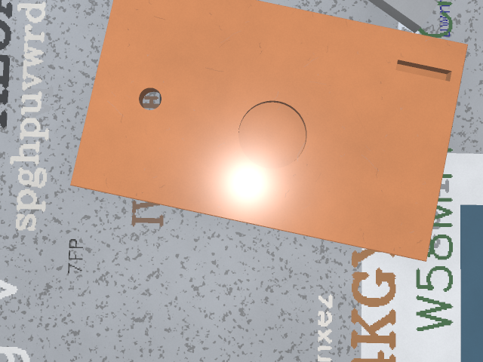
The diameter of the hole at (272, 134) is 3.9 centimetres.
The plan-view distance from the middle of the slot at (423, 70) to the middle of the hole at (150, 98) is 15.8 centimetres.
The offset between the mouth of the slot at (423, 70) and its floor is 0.6 centimetres.
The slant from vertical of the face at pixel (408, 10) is 90 deg.
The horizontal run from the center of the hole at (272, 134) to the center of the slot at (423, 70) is 9.4 centimetres.
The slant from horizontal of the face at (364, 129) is 0 deg.
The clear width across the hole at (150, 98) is 1.3 centimetres.
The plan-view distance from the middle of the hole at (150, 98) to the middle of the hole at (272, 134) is 7.3 centimetres.
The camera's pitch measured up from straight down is 3 deg.
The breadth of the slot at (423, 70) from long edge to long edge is 0.6 centimetres.
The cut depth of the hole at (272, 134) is 0.4 centimetres.
